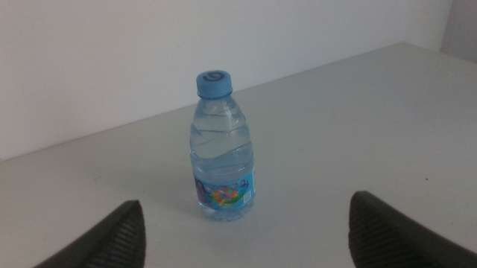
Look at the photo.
Suppose the length of the blue cap at column 214, row 82 minus the length of the bottle at column 222, row 162 came out above zero. Must something have gone wrong?
A: no
B: yes
Answer:
B
When resizing the outline of the blue cap at column 214, row 82 to match the bottle at column 222, row 162, would a scale factor above 1 be an error?
A: yes
B: no
Answer:
B
